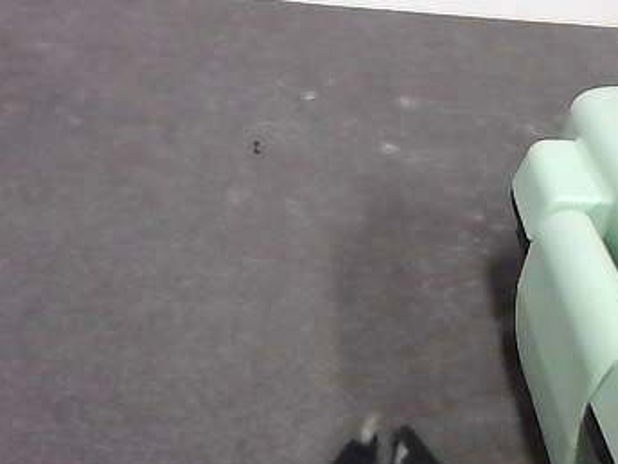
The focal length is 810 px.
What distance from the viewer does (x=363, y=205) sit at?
1.327 feet

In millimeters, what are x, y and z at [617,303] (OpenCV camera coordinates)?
(87, 20, 223)

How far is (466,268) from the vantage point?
362mm

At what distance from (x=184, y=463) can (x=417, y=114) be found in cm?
30.4

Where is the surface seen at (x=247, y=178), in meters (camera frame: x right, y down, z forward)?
(-0.031, -0.027, 0.421)

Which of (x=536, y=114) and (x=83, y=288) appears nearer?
(x=83, y=288)

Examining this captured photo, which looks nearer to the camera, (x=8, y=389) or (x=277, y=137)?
(x=8, y=389)

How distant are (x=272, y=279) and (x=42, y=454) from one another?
0.119 m

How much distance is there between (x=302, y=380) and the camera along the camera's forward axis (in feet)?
0.971

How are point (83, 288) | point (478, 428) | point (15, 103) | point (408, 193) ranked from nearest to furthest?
point (478, 428) → point (83, 288) → point (408, 193) → point (15, 103)

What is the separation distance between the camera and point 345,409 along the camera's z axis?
284 millimetres

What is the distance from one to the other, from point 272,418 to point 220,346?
0.042 m

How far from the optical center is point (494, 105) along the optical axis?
527mm

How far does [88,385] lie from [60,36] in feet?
1.171

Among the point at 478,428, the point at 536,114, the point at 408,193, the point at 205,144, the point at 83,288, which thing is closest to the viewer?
the point at 478,428

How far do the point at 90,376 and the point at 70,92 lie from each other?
25.3 centimetres

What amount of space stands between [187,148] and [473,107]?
0.621ft

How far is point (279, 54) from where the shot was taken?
0.579m

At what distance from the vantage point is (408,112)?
507mm

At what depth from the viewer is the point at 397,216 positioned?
39.8 cm

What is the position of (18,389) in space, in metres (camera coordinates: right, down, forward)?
(-0.098, 0.054, 0.287)

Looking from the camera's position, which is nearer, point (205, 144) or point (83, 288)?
point (83, 288)

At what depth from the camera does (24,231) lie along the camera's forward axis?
37.0 cm
